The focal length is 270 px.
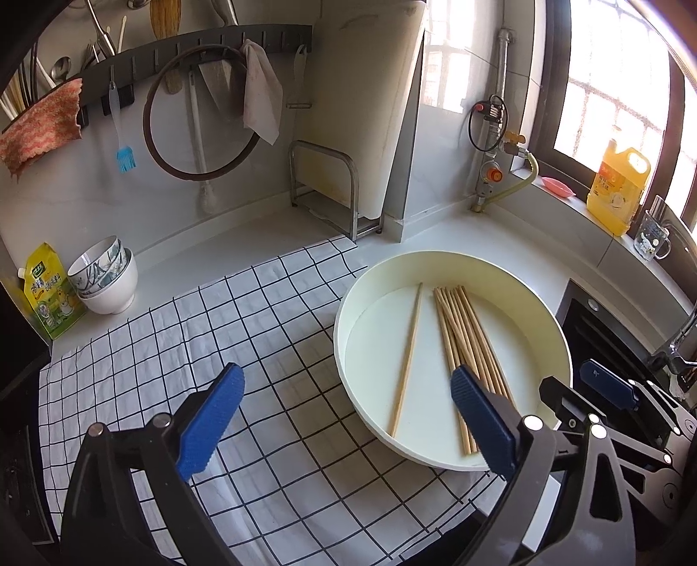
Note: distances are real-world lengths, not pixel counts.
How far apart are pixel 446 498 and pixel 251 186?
62.2cm

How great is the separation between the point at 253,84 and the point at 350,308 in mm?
384

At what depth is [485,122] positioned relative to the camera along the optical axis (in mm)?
462

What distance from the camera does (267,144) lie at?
1.553ft

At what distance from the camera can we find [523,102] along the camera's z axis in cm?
39.6

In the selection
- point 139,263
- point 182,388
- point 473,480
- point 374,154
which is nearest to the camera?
point 473,480

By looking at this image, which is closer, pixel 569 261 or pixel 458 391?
pixel 458 391

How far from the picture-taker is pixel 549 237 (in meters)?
0.510

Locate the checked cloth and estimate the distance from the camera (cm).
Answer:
[174,348], 31.3 cm

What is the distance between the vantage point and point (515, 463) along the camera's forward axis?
52 millimetres

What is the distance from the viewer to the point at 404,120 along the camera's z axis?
1.193 feet

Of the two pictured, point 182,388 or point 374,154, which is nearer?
point 182,388

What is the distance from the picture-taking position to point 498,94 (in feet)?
1.326

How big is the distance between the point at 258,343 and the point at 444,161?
474mm

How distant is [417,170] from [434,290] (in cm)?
22.2

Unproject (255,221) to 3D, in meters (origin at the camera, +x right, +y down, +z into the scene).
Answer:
(-0.205, -0.155, 0.553)

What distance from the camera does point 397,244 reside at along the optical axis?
50.4 centimetres

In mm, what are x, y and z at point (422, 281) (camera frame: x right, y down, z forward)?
(109, -15, 378)
